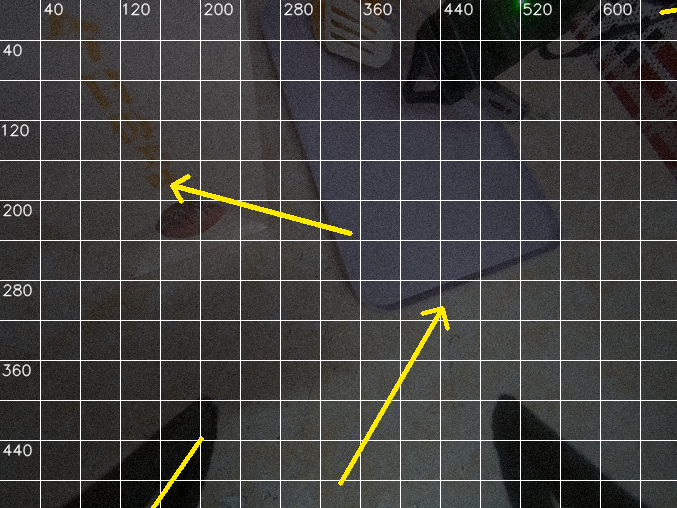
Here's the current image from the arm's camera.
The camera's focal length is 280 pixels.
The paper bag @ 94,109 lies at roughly 0.116 m from the camera.
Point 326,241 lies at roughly 0.269 m from the camera.
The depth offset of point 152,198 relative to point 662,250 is -0.188 m.
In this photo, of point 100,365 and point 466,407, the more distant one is point 466,407.
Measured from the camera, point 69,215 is 0.150 m away.
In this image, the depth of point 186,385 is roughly 0.209 m.
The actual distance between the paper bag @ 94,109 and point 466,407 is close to 0.296 m.
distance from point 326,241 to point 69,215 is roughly 0.171 m
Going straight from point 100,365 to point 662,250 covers 0.624 m.
